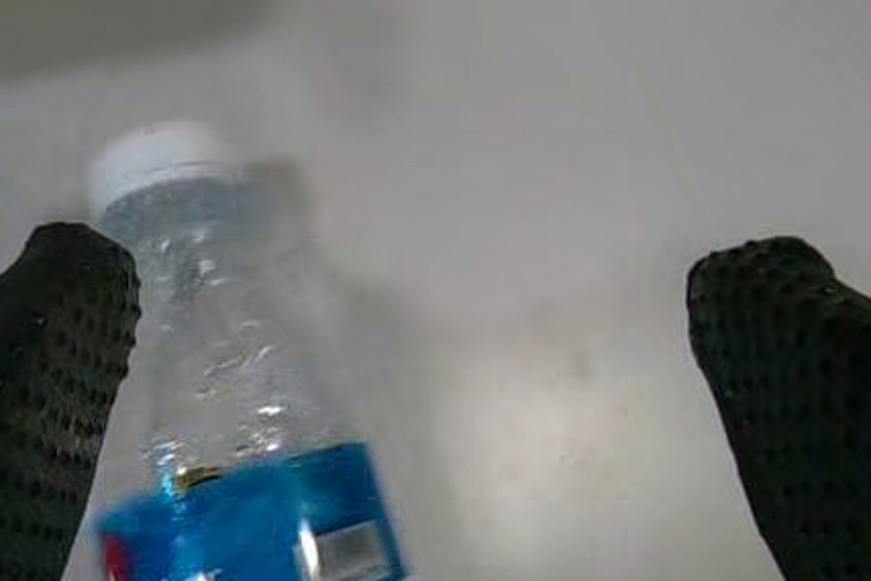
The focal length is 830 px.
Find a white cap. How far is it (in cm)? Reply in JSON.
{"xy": [178, 149], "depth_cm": 16.4}
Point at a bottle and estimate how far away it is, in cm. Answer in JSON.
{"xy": [255, 571], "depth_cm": 13.7}
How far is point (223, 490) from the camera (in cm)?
14.1
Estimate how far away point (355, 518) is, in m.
0.147
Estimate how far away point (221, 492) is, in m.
0.141
